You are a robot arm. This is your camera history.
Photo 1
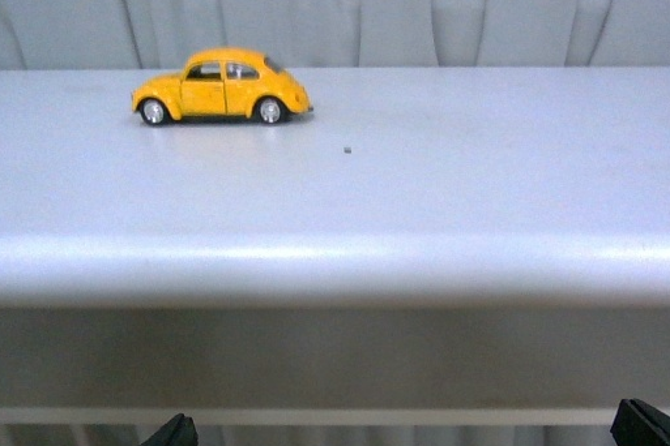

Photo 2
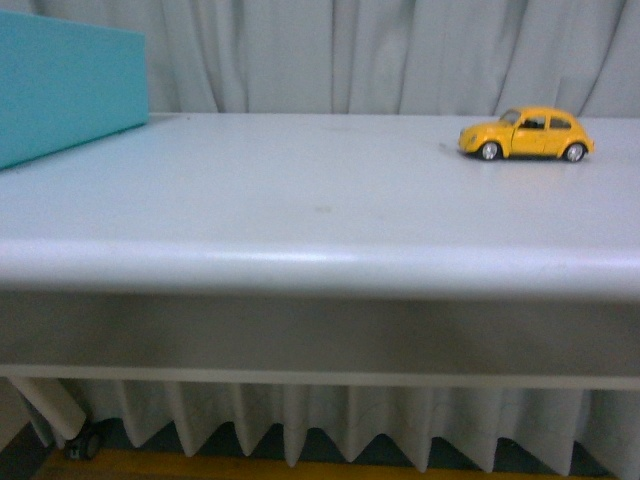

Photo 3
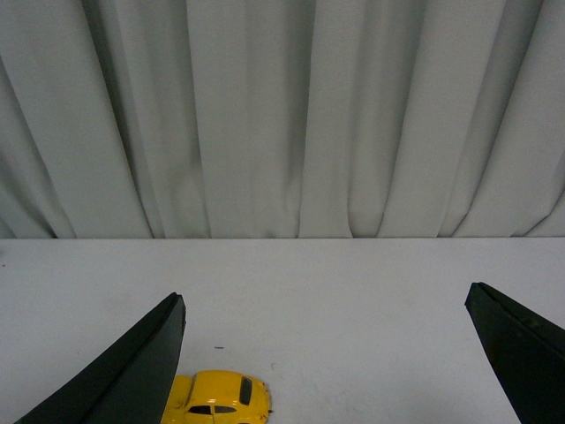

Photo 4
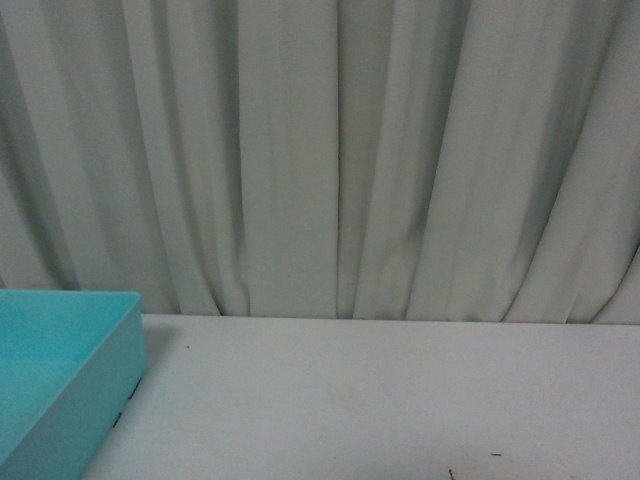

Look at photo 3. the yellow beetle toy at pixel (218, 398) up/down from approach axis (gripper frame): 8.3 inches down
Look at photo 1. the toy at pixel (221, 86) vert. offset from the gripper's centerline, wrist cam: 0.7 inches up
